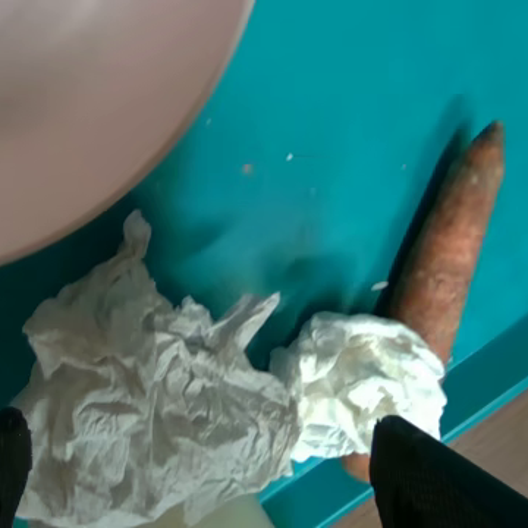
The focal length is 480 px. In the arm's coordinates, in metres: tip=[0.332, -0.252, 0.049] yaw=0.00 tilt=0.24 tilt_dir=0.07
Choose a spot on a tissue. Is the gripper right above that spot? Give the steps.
Tissue: pixel (358, 368)
Where the gripper would land: (174, 357)
Error right in the image ≈ 0.053 m
Error up in the image ≈ -0.013 m
Image right, in the arm's axes = (cos(yaw), sin(yaw)) = (cos(0.00), sin(0.00)) = (1.000, 0.000)
Image up, in the arm's axes = (-sin(yaw), cos(yaw)) = (0.000, 1.000)
Move = error right × image right + error up × image up = 0.053 × (1.000, 0.000) + (-0.013) × (0.000, 1.000) = (0.053, -0.013) m
Goal = tip + move = (0.332, -0.252) + (0.053, -0.013) = (0.385, -0.265) m
Length of the move = √(0.053² + (-0.013)²) = 0.055 m
Lined up (within 0.02 m)? 0.055 ≥ 0.02, so no
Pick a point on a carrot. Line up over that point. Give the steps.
Carrot: pixel (427, 305)
Where the gripper would land: (174, 357)
Error right in the image ≈ 0.081 m
Error up in the image ≈ -0.001 m
Image right, in the arm's axes = (cos(yaw), sin(yaw)) = (cos(0.00), sin(0.00)) = (1.000, 0.000)
Image up, in the arm's axes = (-sin(yaw), cos(yaw)) = (0.000, 1.000)
Move = error right × image right + error up × image up = 0.081 × (1.000, 0.000) + (-0.001) × (0.000, 1.000) = (0.081, -0.001) m
Goal = tip + move = (0.332, -0.252) + (0.081, -0.001) = (0.413, -0.253) m
Length of the move = √(0.081² + (-0.001)²) = 0.081 m
Lined up before moving (within 0.02 m)? 0.081 ≥ 0.02, so no
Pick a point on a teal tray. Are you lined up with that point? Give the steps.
Teal tray: pixel (363, 81)
Where the gripper would land: (174, 357)
Error right in the image ≈ 0.057 m
Error up in the image ≈ 0.062 m
Image right, in the arm's axes = (cos(yaw), sin(yaw)) = (cos(0.00), sin(0.00)) = (1.000, 0.000)
Image up, in the arm's axes = (-sin(yaw), cos(yaw)) = (0.000, 1.000)
Move = error right × image right + error up × image up = 0.057 × (1.000, 0.000) + 0.062 × (0.000, 1.000) = (0.057, 0.062) m
Goal = tip + move = (0.332, -0.252) + (0.057, 0.062) = (0.389, -0.190) m
Length of the move = √(0.057² + 0.062²) = 0.084 m
Lined up (within 0.02 m)? 0.084 ≥ 0.02, so no
